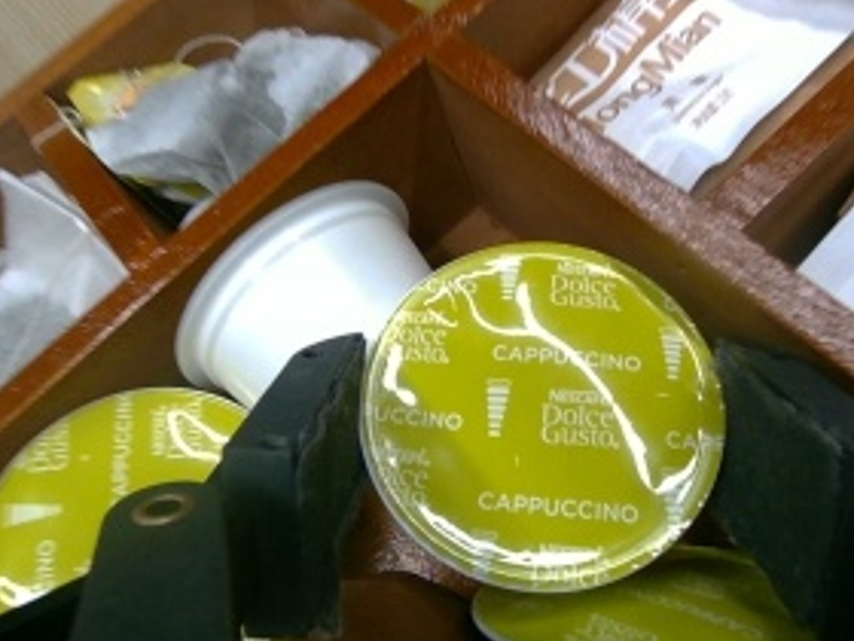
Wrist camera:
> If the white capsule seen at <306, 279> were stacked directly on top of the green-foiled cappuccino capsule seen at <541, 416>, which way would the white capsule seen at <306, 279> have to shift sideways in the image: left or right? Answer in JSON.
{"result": "right"}
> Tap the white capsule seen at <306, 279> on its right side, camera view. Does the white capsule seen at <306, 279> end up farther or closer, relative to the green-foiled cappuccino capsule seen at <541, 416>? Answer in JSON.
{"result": "farther"}
